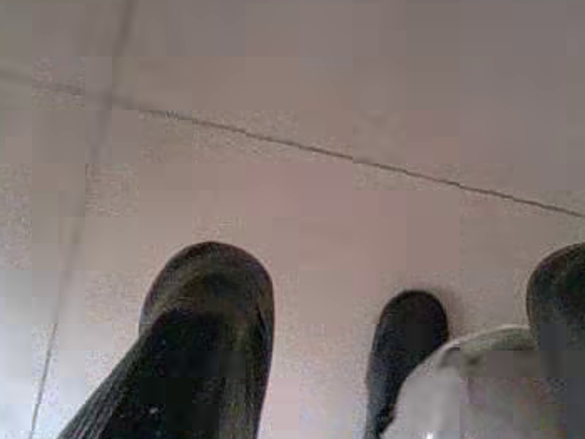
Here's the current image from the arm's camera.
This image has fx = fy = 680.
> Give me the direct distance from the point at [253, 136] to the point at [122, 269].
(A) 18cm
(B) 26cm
A
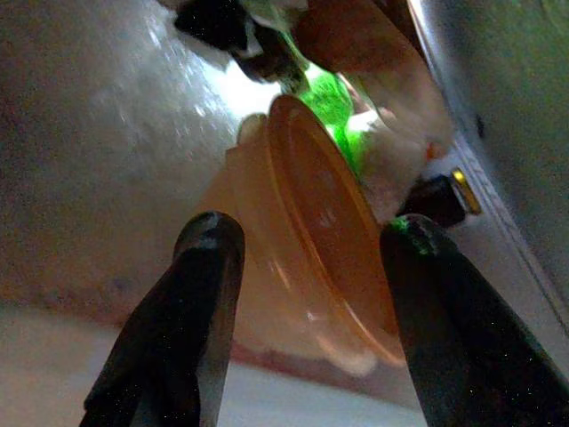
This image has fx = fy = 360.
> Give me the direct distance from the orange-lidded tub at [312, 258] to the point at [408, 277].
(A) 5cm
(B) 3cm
A
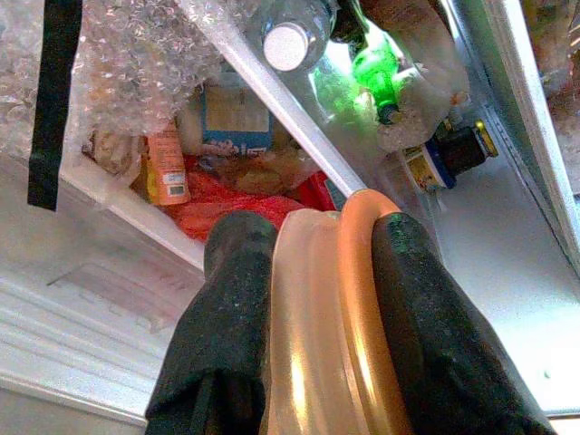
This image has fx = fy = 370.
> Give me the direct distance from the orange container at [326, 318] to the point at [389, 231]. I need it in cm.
3cm
